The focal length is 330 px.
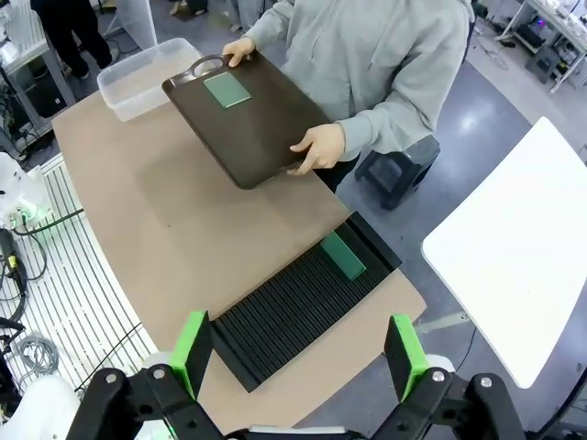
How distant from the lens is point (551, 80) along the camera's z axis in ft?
9.442

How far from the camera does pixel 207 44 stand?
7.301 ft

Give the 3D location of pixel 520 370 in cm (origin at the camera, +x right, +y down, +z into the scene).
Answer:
(68.8, 42.9, 75.5)

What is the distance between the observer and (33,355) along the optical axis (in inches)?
28.26

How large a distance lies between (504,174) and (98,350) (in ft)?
4.789

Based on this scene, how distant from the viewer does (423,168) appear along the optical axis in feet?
5.260

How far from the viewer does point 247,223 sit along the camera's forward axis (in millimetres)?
829

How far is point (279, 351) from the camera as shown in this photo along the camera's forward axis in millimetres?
700

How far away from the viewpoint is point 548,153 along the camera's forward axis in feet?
3.693

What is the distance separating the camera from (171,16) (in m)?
2.354

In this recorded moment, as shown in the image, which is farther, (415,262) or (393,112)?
(415,262)

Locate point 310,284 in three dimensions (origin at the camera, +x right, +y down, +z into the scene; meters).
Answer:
(0.042, 0.132, 0.769)

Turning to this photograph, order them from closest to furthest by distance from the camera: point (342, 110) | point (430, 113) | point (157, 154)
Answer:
point (430, 113) → point (342, 110) → point (157, 154)

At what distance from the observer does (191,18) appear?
2350mm

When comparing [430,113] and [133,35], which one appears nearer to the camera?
[430,113]

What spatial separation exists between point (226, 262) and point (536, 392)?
2140 millimetres

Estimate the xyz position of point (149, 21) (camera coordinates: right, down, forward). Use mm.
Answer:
(-926, -1336, 1673)

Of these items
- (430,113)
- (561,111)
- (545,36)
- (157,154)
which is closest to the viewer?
(430,113)

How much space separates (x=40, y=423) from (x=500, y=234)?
1.296 m

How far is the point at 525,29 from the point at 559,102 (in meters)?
1.125

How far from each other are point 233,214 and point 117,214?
31.8 centimetres

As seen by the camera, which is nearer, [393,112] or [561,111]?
[393,112]

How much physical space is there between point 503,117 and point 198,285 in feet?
9.676
